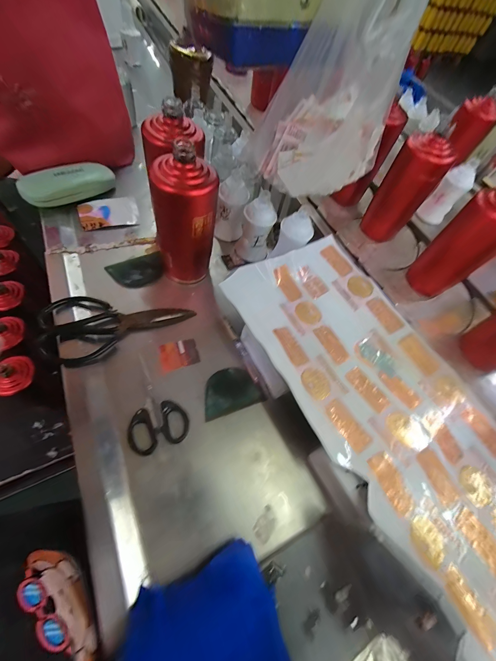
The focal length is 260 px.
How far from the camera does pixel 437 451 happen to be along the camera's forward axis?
0.319 meters

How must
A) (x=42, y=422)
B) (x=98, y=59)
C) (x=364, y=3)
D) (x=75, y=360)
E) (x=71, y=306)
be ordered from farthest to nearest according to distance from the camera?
(x=42, y=422)
(x=98, y=59)
(x=71, y=306)
(x=75, y=360)
(x=364, y=3)

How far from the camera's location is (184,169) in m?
0.308

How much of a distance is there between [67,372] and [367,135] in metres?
0.477

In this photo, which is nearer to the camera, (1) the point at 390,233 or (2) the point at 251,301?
(2) the point at 251,301

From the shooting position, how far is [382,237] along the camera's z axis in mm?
540

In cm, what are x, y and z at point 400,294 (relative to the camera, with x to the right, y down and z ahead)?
(27.8, -6.7, 48.2)

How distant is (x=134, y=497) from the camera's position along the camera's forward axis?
0.937 ft

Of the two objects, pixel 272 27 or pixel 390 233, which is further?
pixel 390 233

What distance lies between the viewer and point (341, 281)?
426mm

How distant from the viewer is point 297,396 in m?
0.324

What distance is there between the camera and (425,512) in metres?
0.277

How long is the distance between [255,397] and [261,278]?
6.88 inches

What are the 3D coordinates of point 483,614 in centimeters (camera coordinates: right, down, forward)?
(22.3, 26.9, 24.9)

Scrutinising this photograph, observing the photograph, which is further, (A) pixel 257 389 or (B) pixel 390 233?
(B) pixel 390 233

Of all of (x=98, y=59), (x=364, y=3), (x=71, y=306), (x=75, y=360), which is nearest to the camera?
(x=364, y=3)

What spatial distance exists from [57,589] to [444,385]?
0.469 metres

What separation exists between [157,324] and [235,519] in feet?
0.882

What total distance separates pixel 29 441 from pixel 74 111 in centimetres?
68.9

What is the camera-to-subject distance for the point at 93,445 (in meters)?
0.297

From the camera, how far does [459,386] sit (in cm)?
35.5

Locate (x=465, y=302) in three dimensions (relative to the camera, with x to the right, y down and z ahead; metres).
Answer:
(0.406, -0.052, 0.493)

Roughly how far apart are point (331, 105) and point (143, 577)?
0.540 m
